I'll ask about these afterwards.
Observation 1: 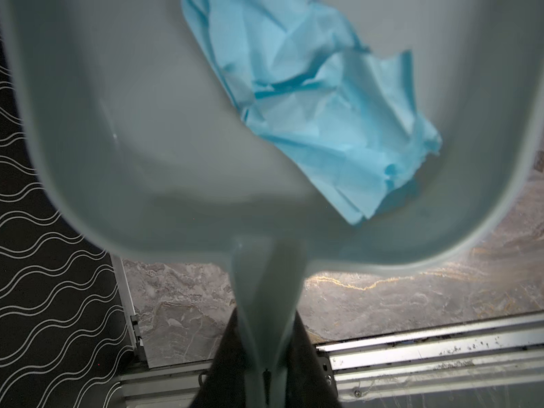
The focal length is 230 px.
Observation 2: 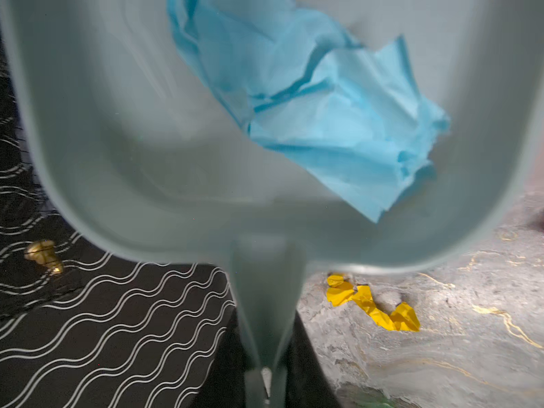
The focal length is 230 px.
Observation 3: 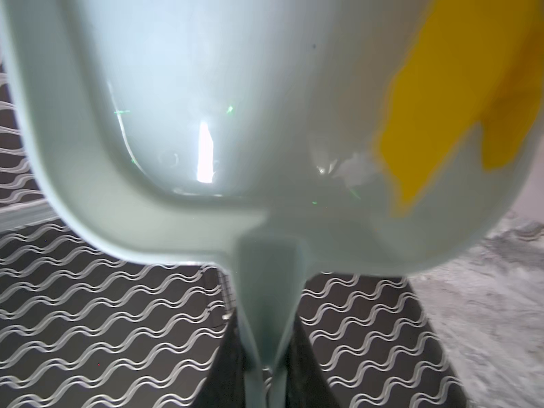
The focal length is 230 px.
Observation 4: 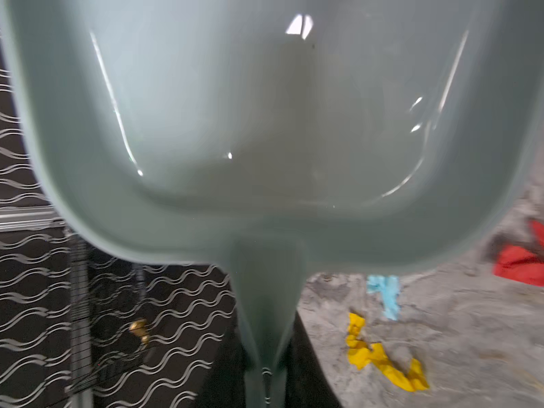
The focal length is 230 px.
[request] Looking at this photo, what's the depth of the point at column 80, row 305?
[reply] 0.494 m
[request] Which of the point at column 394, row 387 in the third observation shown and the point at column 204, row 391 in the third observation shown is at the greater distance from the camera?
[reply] the point at column 394, row 387 in the third observation shown
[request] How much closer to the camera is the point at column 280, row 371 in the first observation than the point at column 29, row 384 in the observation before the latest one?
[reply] 0.360 m
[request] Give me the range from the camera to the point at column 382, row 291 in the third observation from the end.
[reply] 0.357 m
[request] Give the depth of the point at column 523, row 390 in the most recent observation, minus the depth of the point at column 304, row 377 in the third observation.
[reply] 0.199 m
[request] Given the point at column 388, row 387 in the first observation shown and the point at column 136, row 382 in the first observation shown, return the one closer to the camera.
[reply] the point at column 388, row 387 in the first observation shown
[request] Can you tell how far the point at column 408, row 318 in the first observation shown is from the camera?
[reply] 0.366 m
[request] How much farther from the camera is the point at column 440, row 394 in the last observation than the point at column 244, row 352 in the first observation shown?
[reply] 0.255 m
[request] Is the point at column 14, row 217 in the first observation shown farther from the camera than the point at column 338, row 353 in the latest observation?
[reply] no
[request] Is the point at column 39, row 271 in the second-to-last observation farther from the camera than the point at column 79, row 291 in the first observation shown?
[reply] yes
